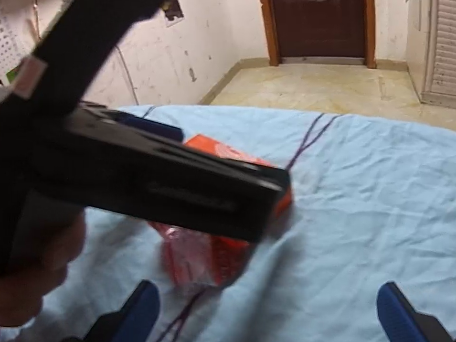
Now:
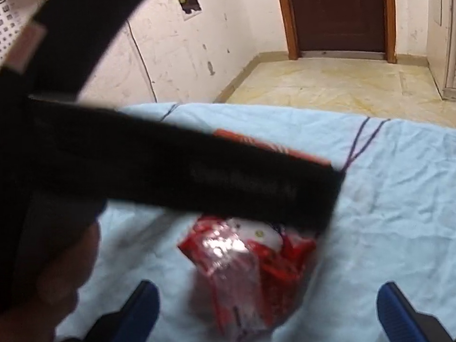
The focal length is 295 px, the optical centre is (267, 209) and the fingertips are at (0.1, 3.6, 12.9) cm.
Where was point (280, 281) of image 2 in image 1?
[228, 246]
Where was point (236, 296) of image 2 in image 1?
[187, 255]
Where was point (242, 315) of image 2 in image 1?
[193, 271]
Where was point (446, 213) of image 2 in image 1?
[386, 192]
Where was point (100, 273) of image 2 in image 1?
[85, 251]
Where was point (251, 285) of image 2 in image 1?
[202, 247]
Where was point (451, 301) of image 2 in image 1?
[387, 266]
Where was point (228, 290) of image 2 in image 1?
[182, 251]
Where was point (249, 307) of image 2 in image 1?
[200, 266]
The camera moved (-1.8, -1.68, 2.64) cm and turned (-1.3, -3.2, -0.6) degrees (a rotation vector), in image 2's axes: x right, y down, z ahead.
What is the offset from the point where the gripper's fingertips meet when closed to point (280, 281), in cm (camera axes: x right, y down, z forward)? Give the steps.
Same point in image 1: (228, 246)
Lens distortion: small
With the camera's turn undone = (228, 246) rotated by (1.3, 3.2, 0.6) degrees = (244, 239)
Shift in y = 239 - 281 = -42 px
Pixels from centre = 239 - 209 = 30 px
Depth = (focal length * move down - pixels from centre * move ahead) / shift = (295 * (-1.68) - 30 * 2.64) / (-42) = (-495.6 - 79.2) / (-42) = -574.8 / (-42) = 13.7 cm
Right of the camera = (x - centre x) * depth / focal length = (280 - 267) * 13.7 / 295 = 0.6 cm
Down from the camera = (y - centre y) * depth / focal length = (281 - 209) * 13.7 / 295 = 3.3 cm
Offset = (right, down, depth) - fingertips = (0.6, 3.3, 13.7) - (0.1, 3.6, 12.9) = (0.5, -0.3, 0.8) cm
Between the fingers? maybe
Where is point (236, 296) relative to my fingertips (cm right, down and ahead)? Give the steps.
Same point in image 1: (187, 255)
Lens distortion: small
With the camera's turn undone = (187, 255) rotated by (1.3, 3.2, 0.6) degrees = (204, 247)
Shift in y = 247 - 296 = -49 px
Pixels from centre = 247 - 209 = 38 px
Depth = (focal length * move down - pixels from centre * move ahead) / shift = (295 * (-1.68) - 38 * 2.64) / (-49) = (-495.6 - 100.32) / (-49) = -595.92 / (-49) = 12.2 cm
Right of the camera ≈ -1.4 cm
Down from the camera ≈ 3.7 cm
Offset = (right, down, depth) - fingertips = (-1.4, 3.7, 12.2) - (0.1, 3.6, 12.9) = (-1.5, 0.1, -0.7) cm
Between the fingers? yes
